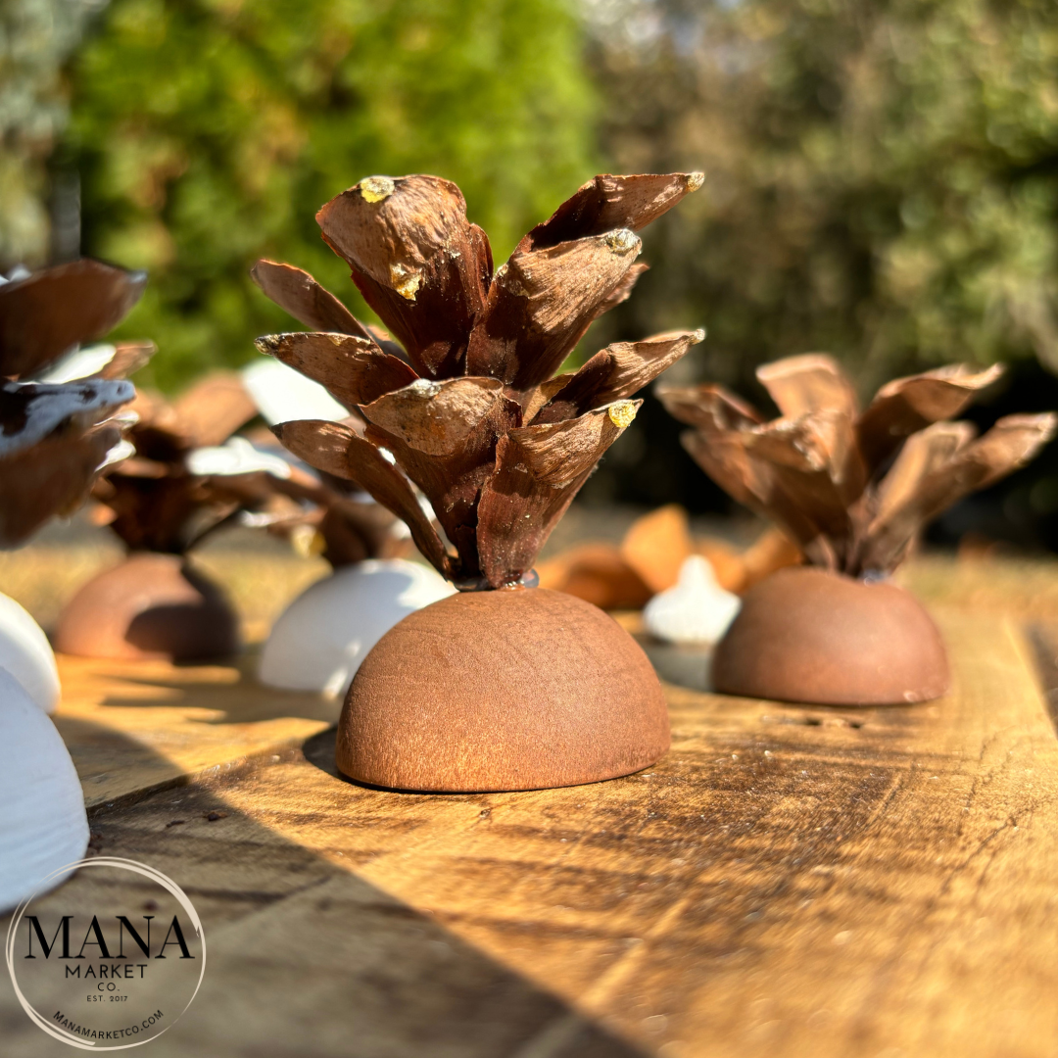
From where this photo was taken, how far away is the terracotta dome base located at (501, 699)? Measure in cm. Leave out the unit. 18.5
What is the distance between the camera and point (371, 605)? Measure in cm. Leave out the unit. 24.8
Estimate how far from the lens point (341, 355) is. Measure in cm. Leave out the unit. 18.8
Find the distance between the terracotta dome base located at (501, 699) and point (86, 429). Measure in cm. Leave out the unit. 5.6
Distance, point (371, 605) to point (341, 355)? Measure in cm. Leave out the unit. 6.8
In this picture, how far from the camera is point (86, 429)? Measure in cm. Leave out the unit. 16.1
camera to point (32, 732) distance pls
Measure in cm. Leave out the unit. 16.3
